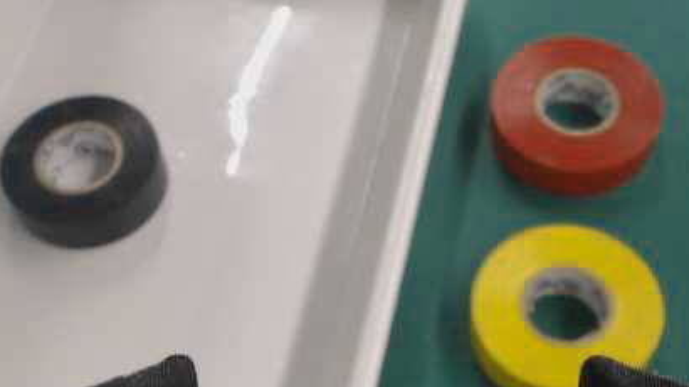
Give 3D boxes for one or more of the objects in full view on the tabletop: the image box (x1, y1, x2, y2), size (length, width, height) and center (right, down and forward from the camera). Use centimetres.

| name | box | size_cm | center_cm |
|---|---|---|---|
| red tape roll | [492, 37, 665, 195] | [7.4, 7.2, 2.0] | [10.1, -3.2, 47.5] |

